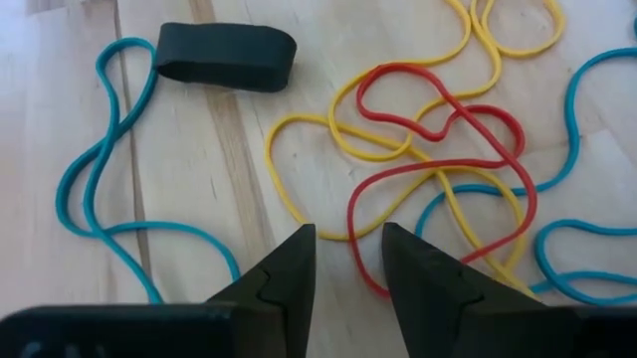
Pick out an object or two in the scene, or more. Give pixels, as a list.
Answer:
- thick black band (228, 57)
- red band (436, 136)

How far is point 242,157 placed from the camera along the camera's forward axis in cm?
12.3

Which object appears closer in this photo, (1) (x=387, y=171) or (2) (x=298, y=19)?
(1) (x=387, y=171)

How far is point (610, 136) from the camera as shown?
0.379ft

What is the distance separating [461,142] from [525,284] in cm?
5.1

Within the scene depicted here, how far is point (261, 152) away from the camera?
123mm

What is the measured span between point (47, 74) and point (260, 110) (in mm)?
95

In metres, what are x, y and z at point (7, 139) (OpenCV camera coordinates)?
(-0.129, -0.017, 0.131)

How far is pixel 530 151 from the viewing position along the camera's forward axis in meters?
0.12

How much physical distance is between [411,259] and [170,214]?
88 mm

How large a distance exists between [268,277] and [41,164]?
0.12 metres

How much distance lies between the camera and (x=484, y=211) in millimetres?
110

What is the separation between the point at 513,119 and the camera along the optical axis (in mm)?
117

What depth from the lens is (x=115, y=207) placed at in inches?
4.77

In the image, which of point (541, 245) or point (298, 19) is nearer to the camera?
point (541, 245)

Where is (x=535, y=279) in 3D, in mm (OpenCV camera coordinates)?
(69, 31, 102)

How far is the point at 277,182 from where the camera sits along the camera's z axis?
11.8 cm
